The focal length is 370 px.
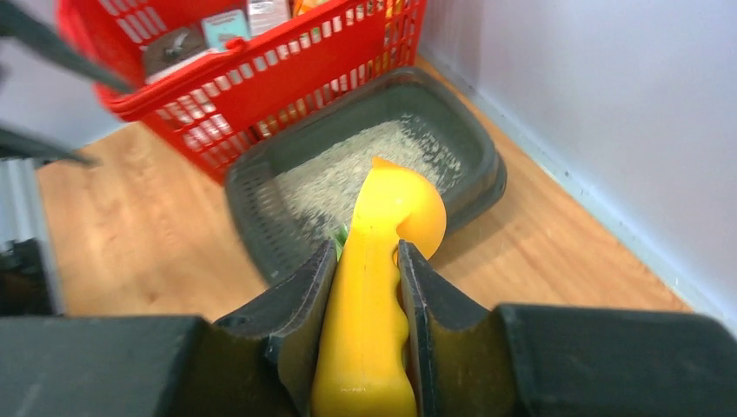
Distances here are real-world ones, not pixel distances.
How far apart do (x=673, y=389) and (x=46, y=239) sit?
0.778 meters

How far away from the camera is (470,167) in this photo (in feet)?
1.851

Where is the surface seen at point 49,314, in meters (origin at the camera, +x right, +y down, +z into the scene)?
(-0.451, 0.155, 0.529)

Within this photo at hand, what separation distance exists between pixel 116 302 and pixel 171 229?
12.7 cm

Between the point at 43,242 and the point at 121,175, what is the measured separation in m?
0.153

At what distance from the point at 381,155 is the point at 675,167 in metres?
0.379

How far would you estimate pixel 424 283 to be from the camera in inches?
3.88

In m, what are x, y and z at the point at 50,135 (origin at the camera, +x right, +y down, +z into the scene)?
(-0.589, -0.134, 0.692)

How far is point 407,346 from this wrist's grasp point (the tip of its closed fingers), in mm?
62

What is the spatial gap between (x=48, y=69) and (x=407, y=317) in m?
0.782

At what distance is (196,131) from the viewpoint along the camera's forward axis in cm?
47.5

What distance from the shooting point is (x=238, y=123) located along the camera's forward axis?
501 millimetres

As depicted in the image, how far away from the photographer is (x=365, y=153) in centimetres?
61.0

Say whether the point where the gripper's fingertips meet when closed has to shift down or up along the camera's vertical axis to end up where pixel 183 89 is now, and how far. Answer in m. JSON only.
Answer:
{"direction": "up", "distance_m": 0.146}

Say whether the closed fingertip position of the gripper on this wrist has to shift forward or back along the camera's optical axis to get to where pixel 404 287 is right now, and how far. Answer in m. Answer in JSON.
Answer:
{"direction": "back", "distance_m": 0.045}

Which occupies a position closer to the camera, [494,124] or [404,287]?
[404,287]

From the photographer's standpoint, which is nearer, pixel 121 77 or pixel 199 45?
pixel 121 77

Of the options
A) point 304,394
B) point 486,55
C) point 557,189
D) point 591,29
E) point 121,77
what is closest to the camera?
point 304,394

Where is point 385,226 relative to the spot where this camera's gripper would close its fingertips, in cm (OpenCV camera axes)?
(1.5, -0.9, 1.5)

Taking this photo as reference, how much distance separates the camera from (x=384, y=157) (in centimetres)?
60.3

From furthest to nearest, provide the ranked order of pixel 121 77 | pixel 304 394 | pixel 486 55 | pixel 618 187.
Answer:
pixel 486 55
pixel 618 187
pixel 121 77
pixel 304 394

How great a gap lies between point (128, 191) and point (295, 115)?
0.321 m

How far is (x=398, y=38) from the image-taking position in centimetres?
55.7

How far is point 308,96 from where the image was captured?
54.0cm

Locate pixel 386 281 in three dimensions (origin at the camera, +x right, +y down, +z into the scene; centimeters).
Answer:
(0.7, 2.4, 12.0)

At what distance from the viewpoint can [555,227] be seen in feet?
1.740
